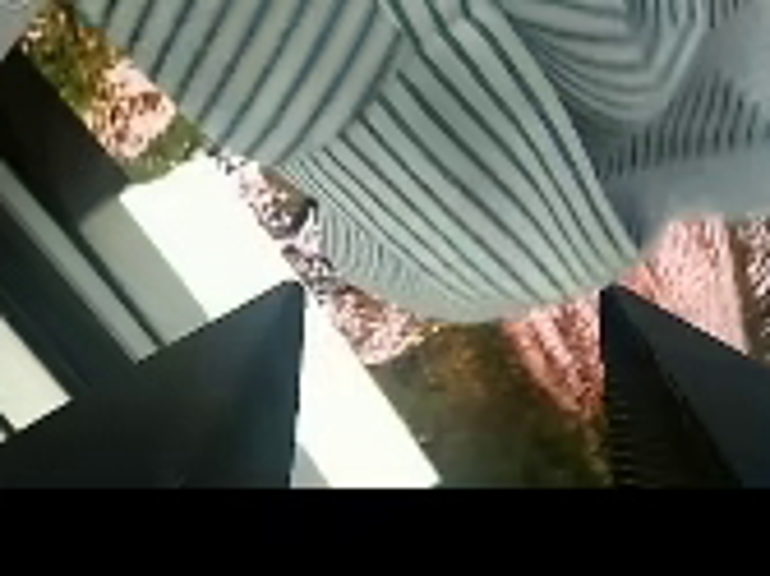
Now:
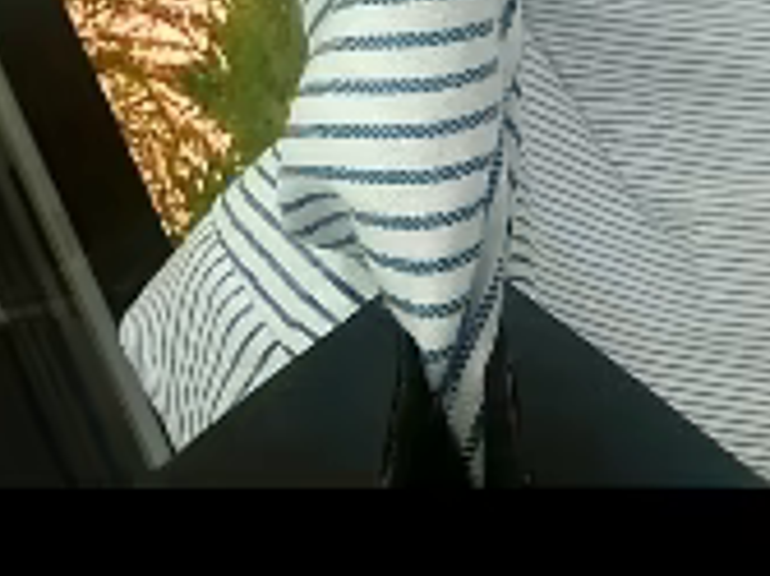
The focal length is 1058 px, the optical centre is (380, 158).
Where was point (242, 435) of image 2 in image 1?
on the gripper
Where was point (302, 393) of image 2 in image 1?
on the gripper
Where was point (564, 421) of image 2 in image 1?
on the gripper
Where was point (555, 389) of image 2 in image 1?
on the gripper
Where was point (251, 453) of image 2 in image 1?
on the gripper
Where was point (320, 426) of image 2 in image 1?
on the gripper
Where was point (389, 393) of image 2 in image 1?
on the gripper
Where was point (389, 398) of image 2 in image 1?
on the gripper
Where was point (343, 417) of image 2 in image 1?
on the gripper
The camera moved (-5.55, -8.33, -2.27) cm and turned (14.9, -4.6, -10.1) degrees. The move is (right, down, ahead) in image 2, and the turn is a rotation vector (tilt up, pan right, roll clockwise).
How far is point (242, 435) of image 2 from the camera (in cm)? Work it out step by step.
Same point in image 1: it moves with the camera, so can't triangulate
Depth by eye ≈ 11.2 cm
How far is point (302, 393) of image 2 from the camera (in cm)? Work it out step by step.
Same point in image 1: it moves with the camera, so can't triangulate
Depth by eye ≈ 12.2 cm
